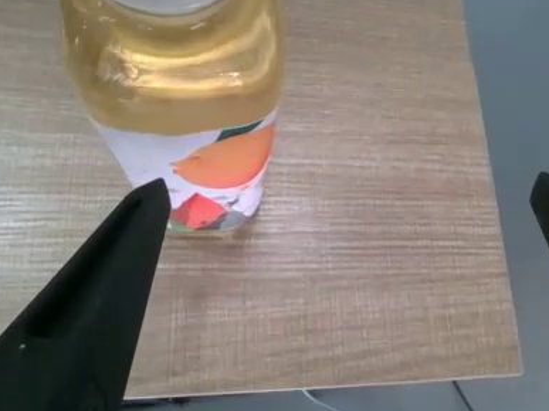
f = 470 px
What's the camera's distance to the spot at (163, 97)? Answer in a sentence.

Measured from the camera, the spot at (163, 97) is 0.122 m away.

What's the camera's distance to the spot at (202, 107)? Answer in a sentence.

Measured from the camera, the spot at (202, 107) is 0.125 m away.

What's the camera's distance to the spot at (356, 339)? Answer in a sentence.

Measured from the camera, the spot at (356, 339) is 0.247 m away.

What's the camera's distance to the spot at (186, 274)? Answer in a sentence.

Measured from the camera, the spot at (186, 274) is 0.251 m away.

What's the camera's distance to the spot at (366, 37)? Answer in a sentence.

Measured from the camera, the spot at (366, 37) is 0.309 m away.

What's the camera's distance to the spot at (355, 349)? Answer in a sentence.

Measured from the camera, the spot at (355, 349) is 0.246 m away.

